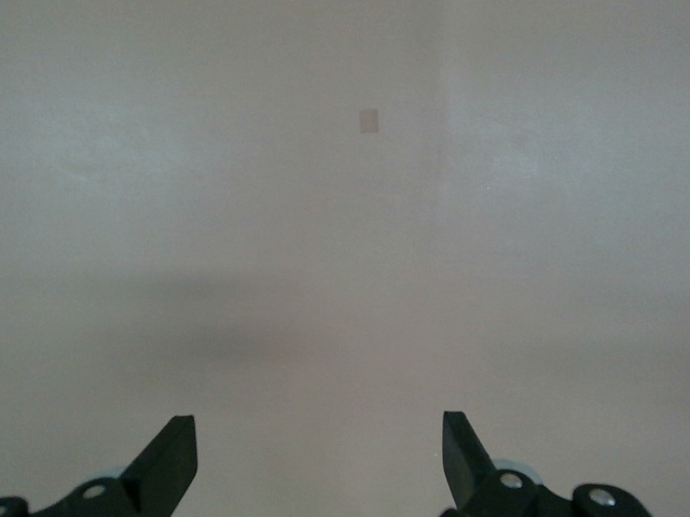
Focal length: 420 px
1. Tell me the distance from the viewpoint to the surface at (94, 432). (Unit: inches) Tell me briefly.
About 23.8 in from the camera.
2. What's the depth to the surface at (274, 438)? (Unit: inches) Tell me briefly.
It's about 23.7 in away.
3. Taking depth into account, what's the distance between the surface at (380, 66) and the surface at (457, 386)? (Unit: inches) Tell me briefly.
Roughly 17.3 in in a straight line.
